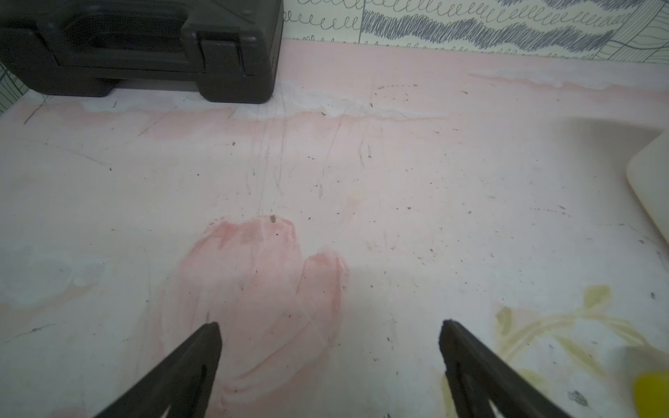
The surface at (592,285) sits 17 centimetres from the camera.
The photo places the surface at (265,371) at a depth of 13 centimetres.
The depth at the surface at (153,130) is 22 centimetres.
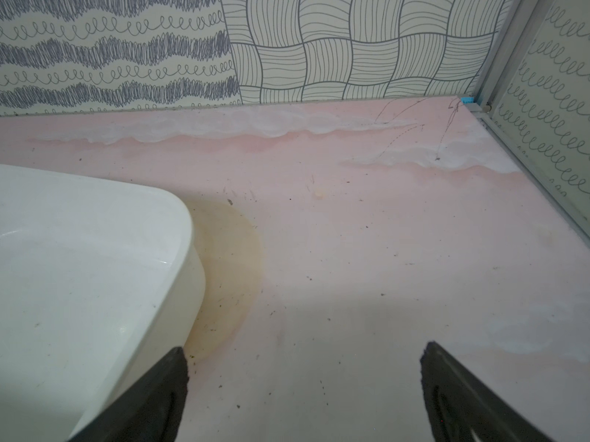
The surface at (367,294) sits 19 centimetres from the camera.
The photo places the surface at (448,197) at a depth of 25 centimetres.
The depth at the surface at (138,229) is 21 centimetres.
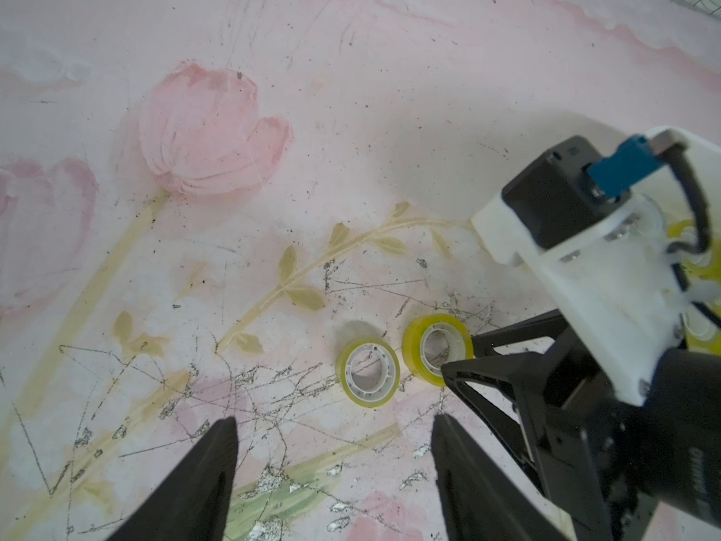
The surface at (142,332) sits 19 centimetres from the camera.
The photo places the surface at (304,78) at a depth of 25 centimetres.
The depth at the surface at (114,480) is 17 centimetres.
